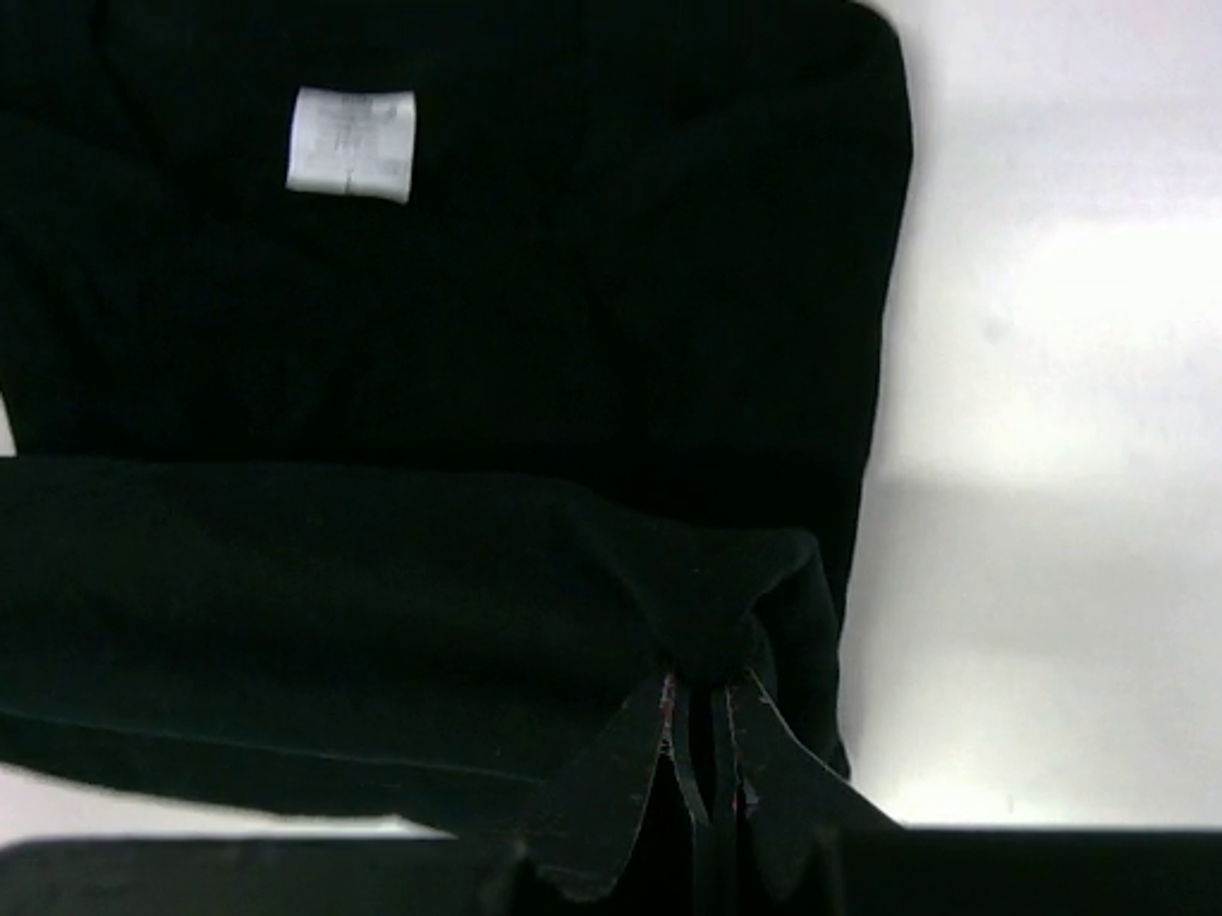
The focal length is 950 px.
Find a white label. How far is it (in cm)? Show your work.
Position in the image: (355, 142)
Edges: (348, 194), (357, 94)
Size in pixels = sqrt((357 - 348)^2 + (194 - 94)^2) = 100 px
Physical size: about 2.6 cm
Distance from the camera = focal length * physical size / size in pixels = 950 * 2.6 / 100 = 24.7 cm
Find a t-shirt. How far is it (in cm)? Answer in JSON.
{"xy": [555, 237], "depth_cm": 24.9}
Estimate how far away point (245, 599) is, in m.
0.19
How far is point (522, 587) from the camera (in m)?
0.18
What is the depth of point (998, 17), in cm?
21.4
